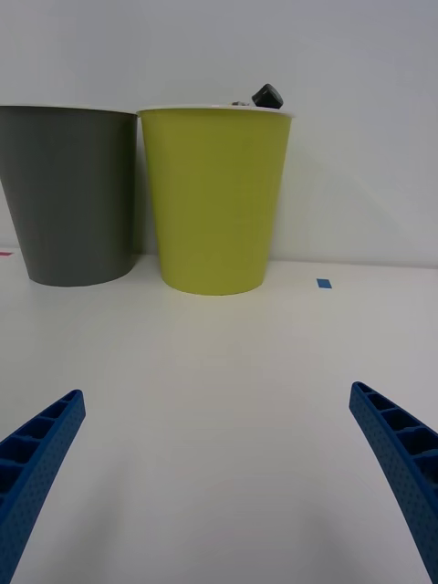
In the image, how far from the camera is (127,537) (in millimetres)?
189

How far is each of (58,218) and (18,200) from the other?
2.20 inches

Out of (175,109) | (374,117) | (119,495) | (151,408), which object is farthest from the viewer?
(374,117)

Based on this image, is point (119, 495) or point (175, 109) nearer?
point (119, 495)

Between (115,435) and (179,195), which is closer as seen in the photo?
(115,435)

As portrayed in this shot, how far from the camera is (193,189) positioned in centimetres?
42.8

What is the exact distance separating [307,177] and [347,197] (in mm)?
75

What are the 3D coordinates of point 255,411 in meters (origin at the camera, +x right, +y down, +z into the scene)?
(0.030, 0.094, 0.280)

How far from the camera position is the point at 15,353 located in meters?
0.347

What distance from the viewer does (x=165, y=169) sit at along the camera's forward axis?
0.433 metres

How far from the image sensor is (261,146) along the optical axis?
413 millimetres

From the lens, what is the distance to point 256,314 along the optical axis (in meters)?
0.440

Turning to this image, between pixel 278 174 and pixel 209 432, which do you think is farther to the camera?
pixel 278 174

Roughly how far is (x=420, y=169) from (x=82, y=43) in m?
0.547

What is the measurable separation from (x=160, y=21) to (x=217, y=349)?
1.537 ft

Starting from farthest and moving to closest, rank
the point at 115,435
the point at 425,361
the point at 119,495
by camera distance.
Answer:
the point at 425,361, the point at 115,435, the point at 119,495

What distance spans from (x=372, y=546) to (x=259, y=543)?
6.0 cm

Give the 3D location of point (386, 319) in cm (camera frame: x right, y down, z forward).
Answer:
(20.6, 3.3, 43.5)

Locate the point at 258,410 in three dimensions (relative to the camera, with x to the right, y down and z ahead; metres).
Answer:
(0.032, 0.093, 0.283)

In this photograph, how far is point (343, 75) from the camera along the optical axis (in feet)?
1.674

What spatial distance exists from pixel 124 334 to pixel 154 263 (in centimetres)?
24.3

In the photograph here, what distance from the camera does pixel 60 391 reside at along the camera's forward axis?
0.978ft

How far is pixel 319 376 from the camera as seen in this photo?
0.325 m
